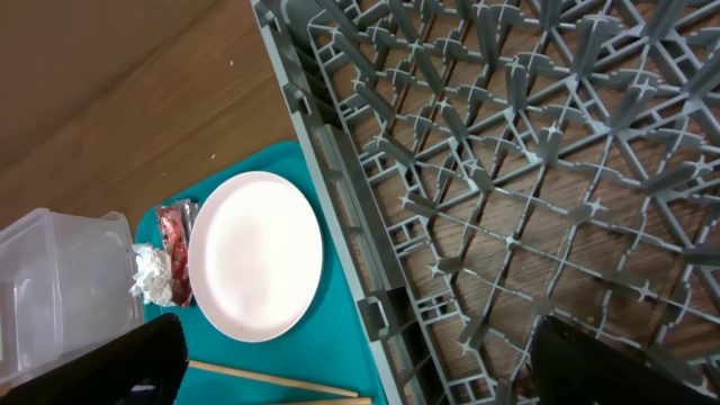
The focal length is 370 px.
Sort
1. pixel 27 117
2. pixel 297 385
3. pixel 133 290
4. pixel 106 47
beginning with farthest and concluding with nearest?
pixel 27 117, pixel 106 47, pixel 133 290, pixel 297 385

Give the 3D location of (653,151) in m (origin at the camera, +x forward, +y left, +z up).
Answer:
(0.267, -0.219, 0.037)

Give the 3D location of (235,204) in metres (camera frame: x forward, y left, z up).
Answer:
(0.430, 0.143, -0.004)

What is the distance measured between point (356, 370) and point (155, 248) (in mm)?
296

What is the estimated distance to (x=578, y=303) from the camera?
0.916 feet

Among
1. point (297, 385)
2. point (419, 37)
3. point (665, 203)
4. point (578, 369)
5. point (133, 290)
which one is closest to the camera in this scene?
point (578, 369)

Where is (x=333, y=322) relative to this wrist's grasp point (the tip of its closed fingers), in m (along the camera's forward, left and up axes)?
(0.279, 0.023, -0.089)

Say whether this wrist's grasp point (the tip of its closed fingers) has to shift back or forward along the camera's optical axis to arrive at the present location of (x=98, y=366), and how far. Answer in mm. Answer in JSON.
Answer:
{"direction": "back", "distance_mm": 29}

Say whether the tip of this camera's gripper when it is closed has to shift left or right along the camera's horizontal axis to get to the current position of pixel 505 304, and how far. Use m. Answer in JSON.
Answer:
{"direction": "right", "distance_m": 0.124}

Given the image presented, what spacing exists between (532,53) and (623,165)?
116mm

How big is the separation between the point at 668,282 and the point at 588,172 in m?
0.094

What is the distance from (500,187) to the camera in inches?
12.40

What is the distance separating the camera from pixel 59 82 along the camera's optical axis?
55.5cm

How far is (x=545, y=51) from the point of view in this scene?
310mm

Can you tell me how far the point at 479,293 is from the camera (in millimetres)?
314

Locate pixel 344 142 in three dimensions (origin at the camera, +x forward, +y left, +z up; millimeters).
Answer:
(353, 11, 57)

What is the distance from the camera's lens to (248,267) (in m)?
0.420

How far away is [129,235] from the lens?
525 millimetres

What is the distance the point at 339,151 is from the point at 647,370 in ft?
0.937

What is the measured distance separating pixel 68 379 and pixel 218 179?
40.9cm

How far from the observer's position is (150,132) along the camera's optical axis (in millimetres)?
537

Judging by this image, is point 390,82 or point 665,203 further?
point 390,82

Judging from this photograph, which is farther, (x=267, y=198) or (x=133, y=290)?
(x=133, y=290)

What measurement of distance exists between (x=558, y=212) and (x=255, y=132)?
34.0 cm

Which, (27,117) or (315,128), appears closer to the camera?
(315,128)

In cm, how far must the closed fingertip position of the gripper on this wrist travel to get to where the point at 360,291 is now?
16.7

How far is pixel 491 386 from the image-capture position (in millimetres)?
293
